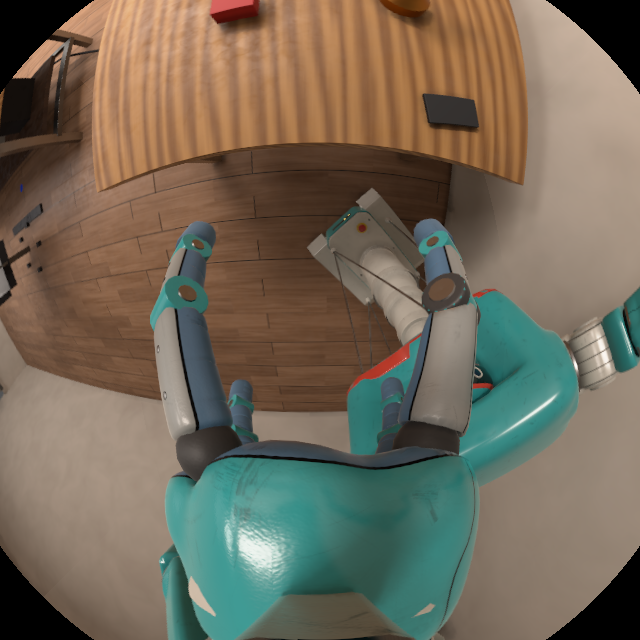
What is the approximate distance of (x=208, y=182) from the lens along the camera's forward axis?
3.262 ft

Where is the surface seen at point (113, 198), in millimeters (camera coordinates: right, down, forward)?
(-1306, -768, 942)

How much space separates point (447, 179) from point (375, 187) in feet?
1.391

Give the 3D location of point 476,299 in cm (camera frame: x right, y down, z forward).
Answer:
(29.9, -3.9, 38.3)

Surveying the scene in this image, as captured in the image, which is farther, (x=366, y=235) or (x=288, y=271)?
(x=288, y=271)

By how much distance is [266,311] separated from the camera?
146.6 centimetres

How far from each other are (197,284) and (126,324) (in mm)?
2125

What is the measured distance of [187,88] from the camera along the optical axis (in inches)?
10.36

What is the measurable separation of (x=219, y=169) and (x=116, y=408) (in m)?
2.746

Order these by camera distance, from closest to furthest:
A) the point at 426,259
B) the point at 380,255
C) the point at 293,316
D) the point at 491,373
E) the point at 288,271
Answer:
the point at 426,259 < the point at 491,373 < the point at 380,255 < the point at 288,271 < the point at 293,316

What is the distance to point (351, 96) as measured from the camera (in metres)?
0.308

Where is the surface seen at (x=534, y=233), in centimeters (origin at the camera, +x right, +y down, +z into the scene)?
(72.6, -29.3, 52.6)

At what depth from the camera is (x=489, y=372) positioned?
312 mm

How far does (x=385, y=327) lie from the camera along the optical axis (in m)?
1.558

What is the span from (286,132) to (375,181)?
2.724ft

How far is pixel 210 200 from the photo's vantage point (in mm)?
1053

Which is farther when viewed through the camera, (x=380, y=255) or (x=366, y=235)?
(x=366, y=235)

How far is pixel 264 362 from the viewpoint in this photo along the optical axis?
1.726 meters

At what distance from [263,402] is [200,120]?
208.7cm

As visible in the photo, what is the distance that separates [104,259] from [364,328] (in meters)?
1.965

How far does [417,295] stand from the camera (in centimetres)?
67.1

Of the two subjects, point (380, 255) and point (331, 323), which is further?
point (331, 323)

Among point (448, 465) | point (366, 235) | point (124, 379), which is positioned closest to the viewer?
point (448, 465)
